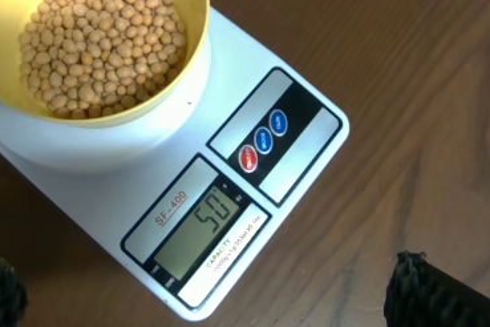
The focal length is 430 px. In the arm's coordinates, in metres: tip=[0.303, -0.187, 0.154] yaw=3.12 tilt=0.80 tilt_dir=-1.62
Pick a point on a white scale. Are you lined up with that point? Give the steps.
White scale: pixel (292, 133)
Going straight down, the gripper lands at: (200, 287)
Gap right in the image ≈ 0.053 m
Gap up in the image ≈ 0.086 m
Image right, in the arm's axes = (cos(yaw), sin(yaw)) = (cos(3.12), sin(3.12)) = (-1.000, 0.022)
Image up, in the arm's axes = (-sin(yaw), cos(yaw)) = (-0.022, -1.000)
Move = gap right × image right + gap up × image up = 0.053 × (-1.000, 0.022) + 0.086 × (-0.022, -1.000) = (-0.055, -0.085) m
Goal = tip + move = (0.303, -0.187) + (-0.055, -0.085) = (0.248, -0.272) m
Distance to move = √((-0.055)² + (-0.085)²) = 0.101 m
Lined up (within 0.02 m)? 0.101 ≥ 0.02, so no
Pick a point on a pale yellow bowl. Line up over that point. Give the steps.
Pale yellow bowl: pixel (88, 25)
Going straight down, the gripper lands at: (200, 287)
Gap right in the image ≈ -0.065 m
Gap up in the image ≈ 0.135 m
Image right, in the arm's axes = (cos(yaw), sin(yaw)) = (cos(3.12), sin(3.12)) = (-1.000, 0.022)
Image up, in the arm's axes = (-sin(yaw), cos(yaw)) = (-0.022, -1.000)
Move = gap right × image right + gap up × image up = -0.065 × (-1.000, 0.022) + 0.135 × (-0.022, -1.000) = (0.062, -0.136) m
Goal = tip + move = (0.303, -0.187) + (0.062, -0.136) = (0.365, -0.323) m
Distance to move = √(0.062² + (-0.136)²) = 0.149 m
Lined up already (within 0.02 m)? 0.149 ≥ 0.02, so no
